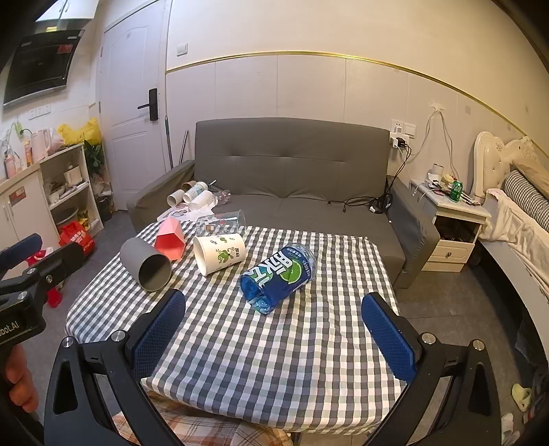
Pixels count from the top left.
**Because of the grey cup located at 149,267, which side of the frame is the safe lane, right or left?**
right

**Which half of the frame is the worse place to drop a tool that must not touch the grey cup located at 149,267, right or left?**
left

